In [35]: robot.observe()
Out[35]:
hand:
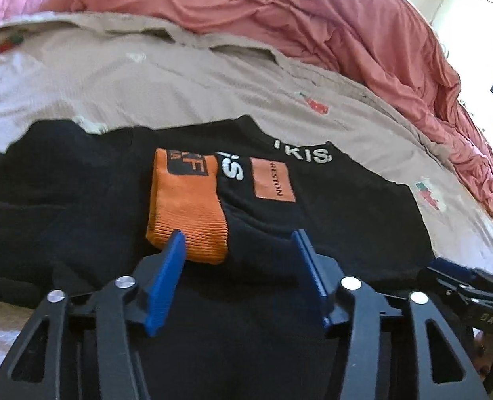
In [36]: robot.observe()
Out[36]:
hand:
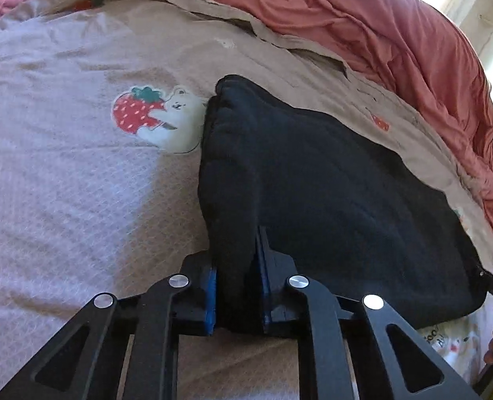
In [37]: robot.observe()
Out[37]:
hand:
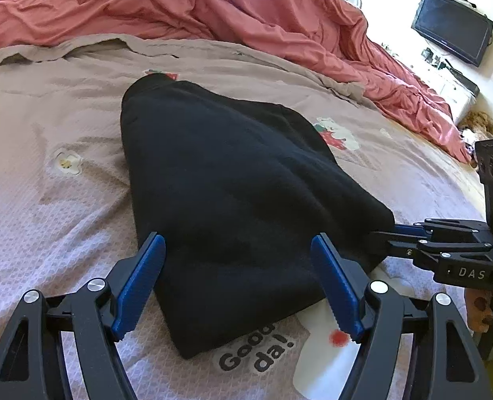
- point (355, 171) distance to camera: 317 mm
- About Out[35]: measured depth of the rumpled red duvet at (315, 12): 449 mm
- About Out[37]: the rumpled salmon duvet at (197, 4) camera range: 448 mm
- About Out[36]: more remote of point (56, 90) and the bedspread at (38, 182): Point (56, 90)
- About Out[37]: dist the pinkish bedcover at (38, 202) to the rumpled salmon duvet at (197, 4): 574 mm
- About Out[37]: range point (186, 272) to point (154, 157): 79 mm
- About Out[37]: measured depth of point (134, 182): 150 mm
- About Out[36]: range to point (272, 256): 97 mm
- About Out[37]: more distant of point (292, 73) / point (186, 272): Point (292, 73)
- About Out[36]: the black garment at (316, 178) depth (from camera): 176 mm
